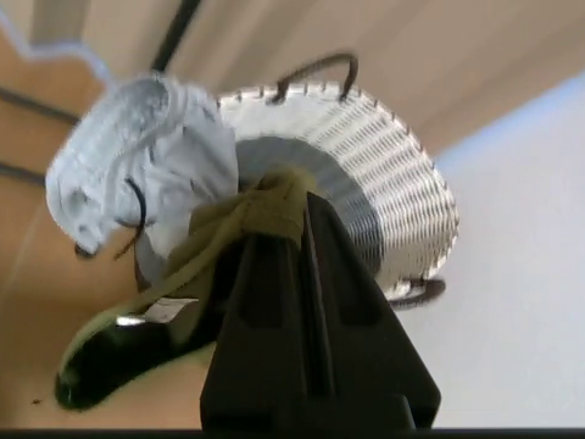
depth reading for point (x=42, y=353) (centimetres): 61
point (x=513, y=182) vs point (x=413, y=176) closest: point (x=413, y=176)
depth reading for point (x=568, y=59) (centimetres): 76
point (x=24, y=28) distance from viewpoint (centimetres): 76
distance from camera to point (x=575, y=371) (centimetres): 71
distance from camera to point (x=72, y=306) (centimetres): 65
